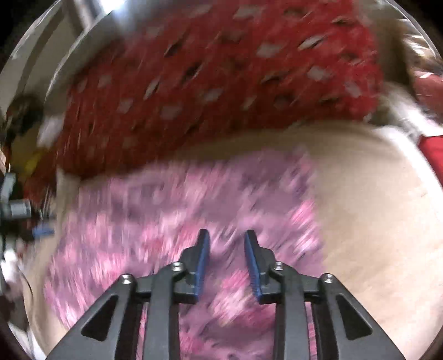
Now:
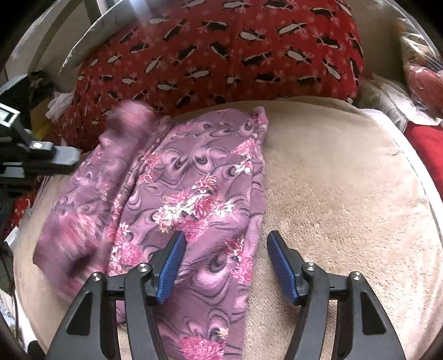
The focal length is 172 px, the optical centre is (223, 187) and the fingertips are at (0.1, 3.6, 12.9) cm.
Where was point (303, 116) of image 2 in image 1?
[335, 151]
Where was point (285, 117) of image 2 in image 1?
[317, 153]
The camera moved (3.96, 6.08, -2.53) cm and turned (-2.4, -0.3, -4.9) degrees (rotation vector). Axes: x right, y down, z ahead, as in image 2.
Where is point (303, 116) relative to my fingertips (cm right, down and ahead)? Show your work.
Match in image 1: (335, 151)
Lens distortion: too large to triangulate
Depth by eye ≈ 20.0 cm
Right of the camera ≈ 10.9 cm
Down from the camera ≈ -9.7 cm
From the fingertips = (right, down, depth) - fingertips = (10.9, -9.7, 20.0) - (0.1, 3.6, 12.9) = (10.8, -13.3, 7.1) cm
Between the fingers? no
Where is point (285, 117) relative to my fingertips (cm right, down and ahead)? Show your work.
Match in image 1: (317, 153)
Lens distortion: too large to triangulate
Depth by eye ≈ 20.9 cm
Right of the camera ≈ 8.3 cm
Down from the camera ≈ -9.6 cm
From the fingertips = (right, down, depth) - fingertips = (8.3, -9.6, 20.9) - (0.1, 3.6, 12.9) = (8.2, -13.2, 8.0) cm
Between the fingers? no
